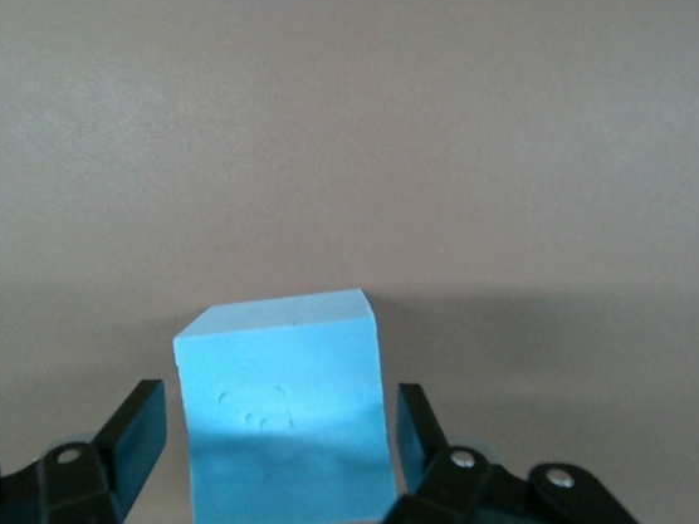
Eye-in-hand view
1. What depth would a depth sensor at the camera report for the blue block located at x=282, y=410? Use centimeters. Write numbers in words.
Fourteen centimetres
